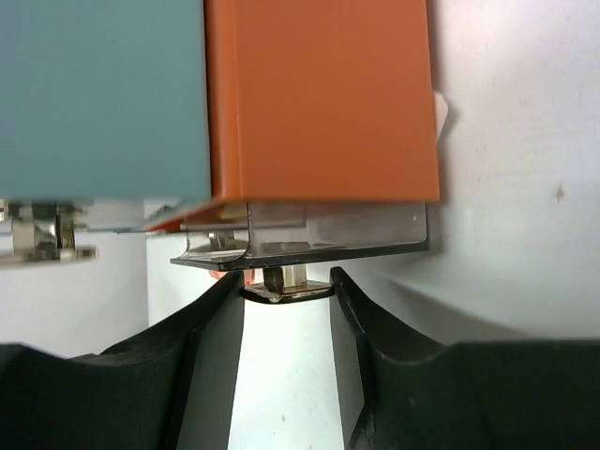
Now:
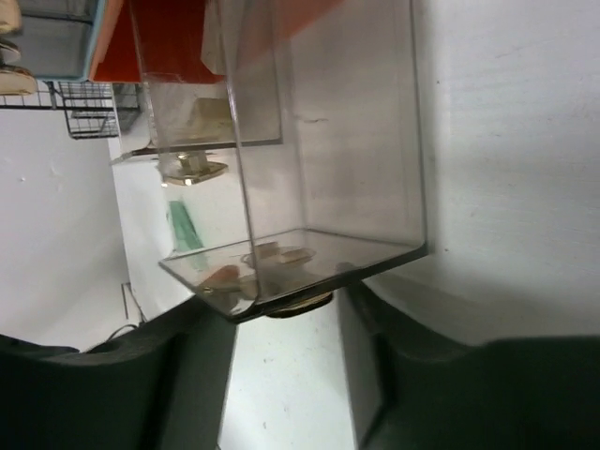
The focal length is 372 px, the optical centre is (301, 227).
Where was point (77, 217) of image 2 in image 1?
[108, 297]
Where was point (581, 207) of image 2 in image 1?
out of view
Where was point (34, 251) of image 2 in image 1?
[63, 328]
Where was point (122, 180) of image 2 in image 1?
[156, 269]
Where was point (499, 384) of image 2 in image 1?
on the gripper
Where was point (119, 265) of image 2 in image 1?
hidden
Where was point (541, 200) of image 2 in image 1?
out of view
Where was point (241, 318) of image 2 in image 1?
on the gripper
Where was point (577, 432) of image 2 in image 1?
on the gripper
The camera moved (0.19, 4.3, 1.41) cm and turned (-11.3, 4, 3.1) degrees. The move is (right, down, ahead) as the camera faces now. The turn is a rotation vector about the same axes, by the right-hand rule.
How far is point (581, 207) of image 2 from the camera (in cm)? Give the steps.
Same point in image 1: out of view, so can't triangulate
Depth ≈ 8.4 cm
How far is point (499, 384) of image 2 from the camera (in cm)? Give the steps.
Same point in image 1: it moves with the camera, so can't triangulate
Depth ≈ 3.5 cm
